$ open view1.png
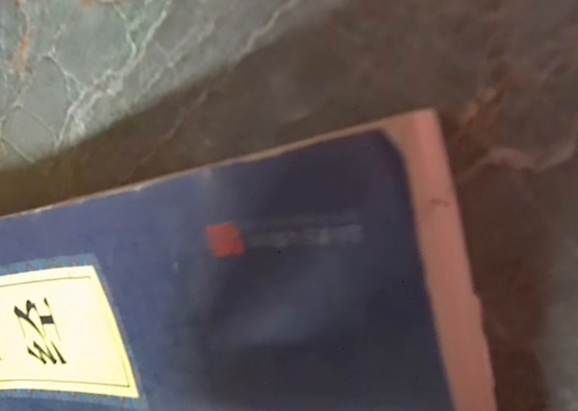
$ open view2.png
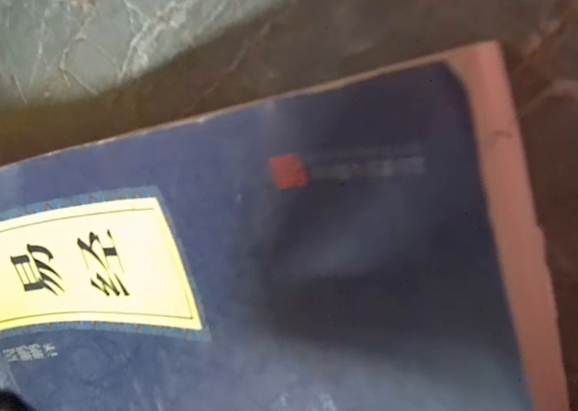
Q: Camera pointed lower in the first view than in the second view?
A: no
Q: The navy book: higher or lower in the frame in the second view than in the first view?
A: higher
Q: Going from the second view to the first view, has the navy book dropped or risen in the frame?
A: dropped
